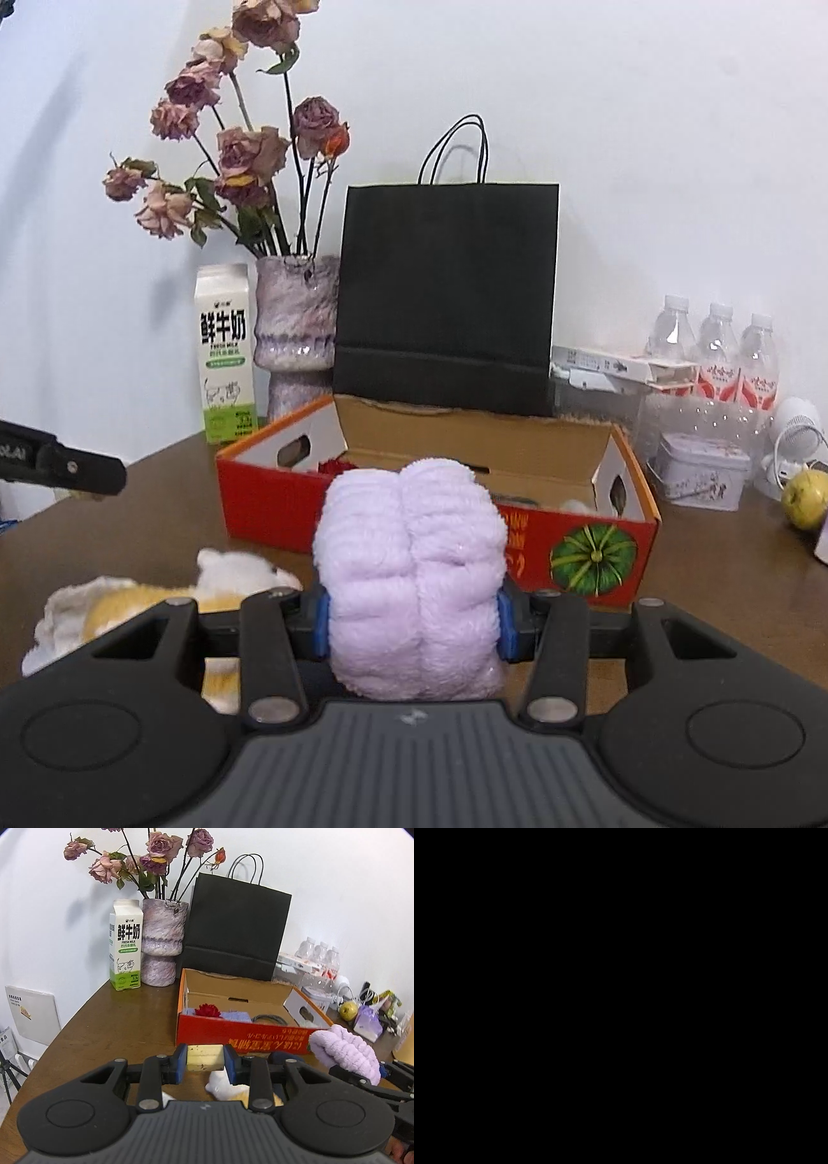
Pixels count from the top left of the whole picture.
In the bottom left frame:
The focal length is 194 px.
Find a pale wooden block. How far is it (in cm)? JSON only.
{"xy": [205, 1057], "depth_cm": 13.4}
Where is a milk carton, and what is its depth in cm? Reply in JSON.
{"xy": [126, 944], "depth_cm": 43.1}
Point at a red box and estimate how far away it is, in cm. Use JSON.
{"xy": [233, 1032], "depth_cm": 31.1}
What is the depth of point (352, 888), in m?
0.487
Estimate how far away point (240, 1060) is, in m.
0.108
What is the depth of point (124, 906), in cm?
40.4
